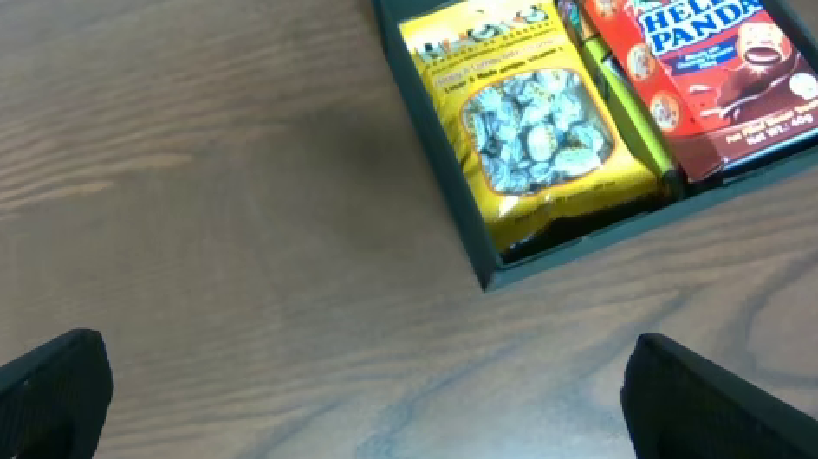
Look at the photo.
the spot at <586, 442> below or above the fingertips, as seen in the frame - below
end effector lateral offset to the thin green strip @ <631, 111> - right by 15.3 centimetres
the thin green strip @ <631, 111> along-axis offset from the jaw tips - 22.7 centimetres
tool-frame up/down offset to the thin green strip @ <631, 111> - down by 4.0 centimetres
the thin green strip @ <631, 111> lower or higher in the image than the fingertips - higher
